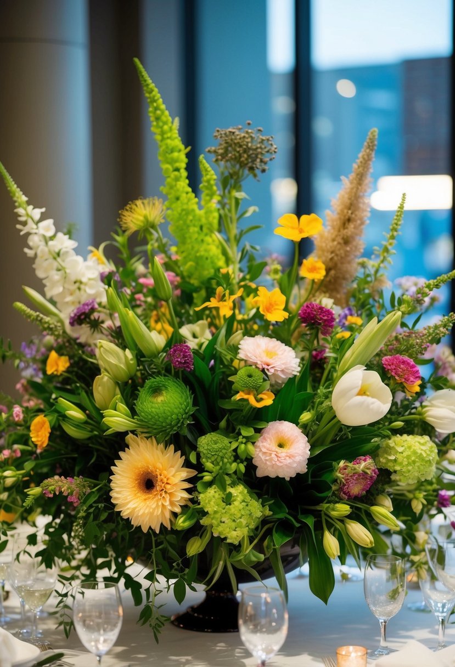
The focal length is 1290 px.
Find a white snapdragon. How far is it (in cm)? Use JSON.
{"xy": [61, 267], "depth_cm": 179.6}
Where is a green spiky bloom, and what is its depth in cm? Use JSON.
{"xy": [182, 195], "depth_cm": 176.9}
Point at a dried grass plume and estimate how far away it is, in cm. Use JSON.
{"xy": [346, 226], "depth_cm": 184.2}
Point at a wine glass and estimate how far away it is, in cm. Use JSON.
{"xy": [33, 581], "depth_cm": 168.3}
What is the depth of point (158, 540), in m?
1.629
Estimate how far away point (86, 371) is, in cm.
180.7
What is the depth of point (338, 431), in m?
1.659
